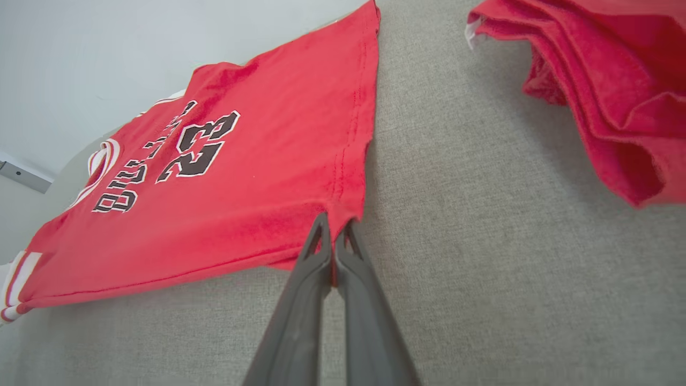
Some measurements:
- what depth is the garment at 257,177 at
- roughly 19.6 centimeters
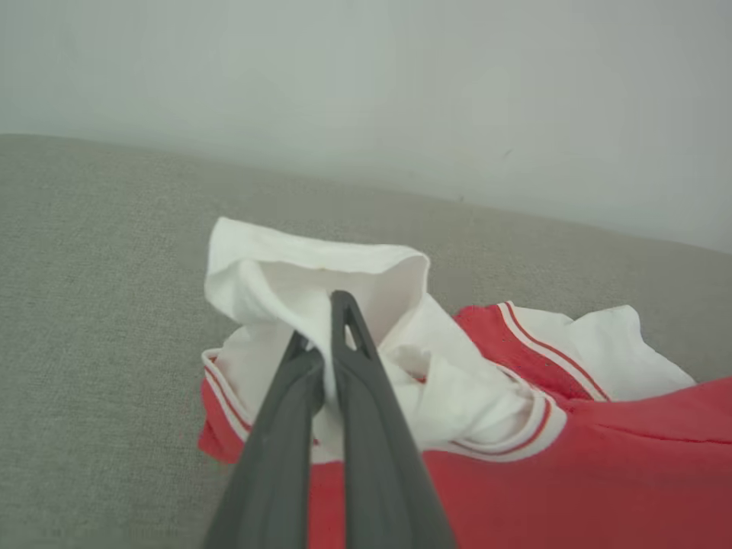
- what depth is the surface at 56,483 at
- roughly 15.9 centimeters
